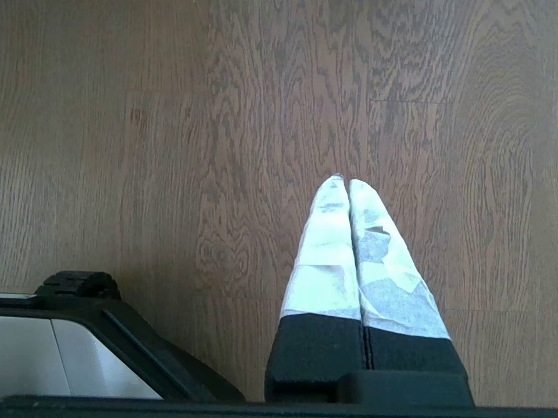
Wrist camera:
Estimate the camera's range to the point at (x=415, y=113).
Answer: The point at (x=415, y=113) is at a depth of 563 millimeters.
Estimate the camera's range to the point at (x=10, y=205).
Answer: The point at (x=10, y=205) is at a depth of 624 millimeters.
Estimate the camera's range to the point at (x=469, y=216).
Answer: The point at (x=469, y=216) is at a depth of 554 millimeters.
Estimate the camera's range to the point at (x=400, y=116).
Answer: The point at (x=400, y=116) is at a depth of 565 millimeters.
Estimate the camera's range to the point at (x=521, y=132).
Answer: The point at (x=521, y=132) is at a depth of 546 millimeters.
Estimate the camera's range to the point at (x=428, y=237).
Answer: The point at (x=428, y=237) is at a depth of 560 millimeters.
